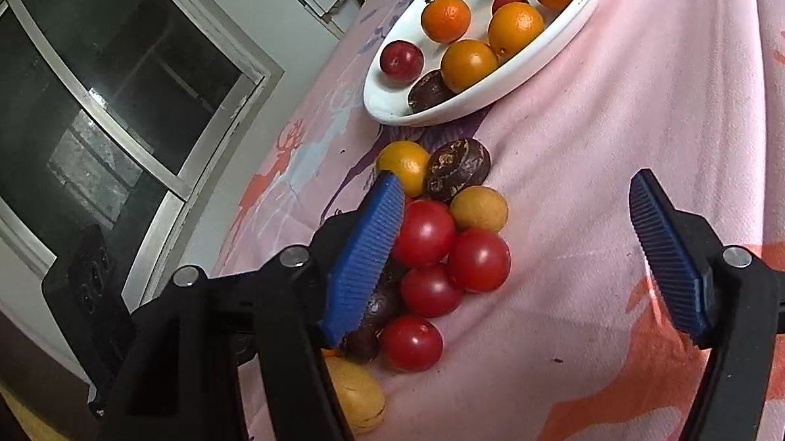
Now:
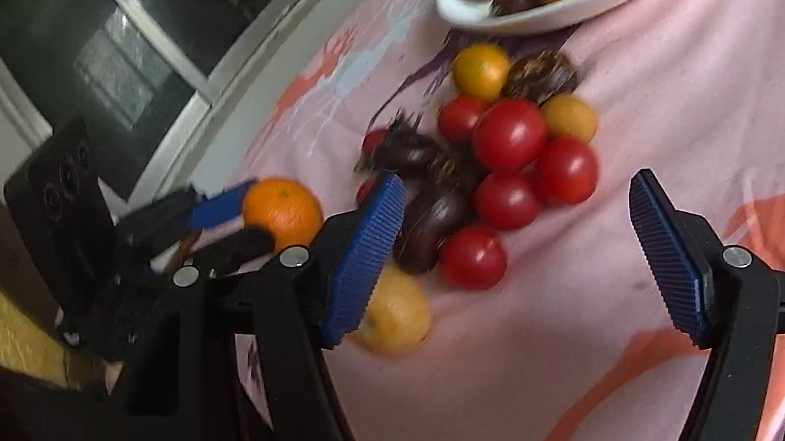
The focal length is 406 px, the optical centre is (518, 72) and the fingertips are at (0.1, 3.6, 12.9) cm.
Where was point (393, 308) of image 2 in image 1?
[348, 390]
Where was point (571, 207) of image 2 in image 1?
[488, 293]
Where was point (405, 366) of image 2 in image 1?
out of view
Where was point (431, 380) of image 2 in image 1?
out of view
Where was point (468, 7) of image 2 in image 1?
[388, 101]
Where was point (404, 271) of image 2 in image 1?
[351, 361]
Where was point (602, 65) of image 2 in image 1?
[511, 147]
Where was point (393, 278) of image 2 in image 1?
[343, 366]
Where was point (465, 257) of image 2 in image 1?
[404, 342]
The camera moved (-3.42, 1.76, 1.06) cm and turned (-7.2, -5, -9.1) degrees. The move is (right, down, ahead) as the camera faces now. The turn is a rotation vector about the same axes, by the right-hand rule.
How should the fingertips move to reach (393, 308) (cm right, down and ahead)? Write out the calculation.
In image 1: (348, 390)
Lens distortion: too large to triangulate
Depth ≈ 14.5 cm
Right of the camera ≈ -5.3 cm
Down from the camera ≈ 10.0 cm
Offset = (right, down, depth) - fingertips = (-5.3, 10.0, 14.5) - (0.1, 3.6, 12.9) = (-5.4, 6.4, 1.6) cm
Between the fingers? no
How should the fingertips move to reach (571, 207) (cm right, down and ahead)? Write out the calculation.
In image 1: (488, 293)
Lens distortion: too large to triangulate
Depth ≈ 16.9 cm
Right of the camera ≈ 2.3 cm
Down from the camera ≈ 5.9 cm
Offset = (right, down, depth) - fingertips = (2.3, 5.9, 16.9) - (0.1, 3.6, 12.9) = (2.2, 2.3, 4.0) cm
Between the fingers? no
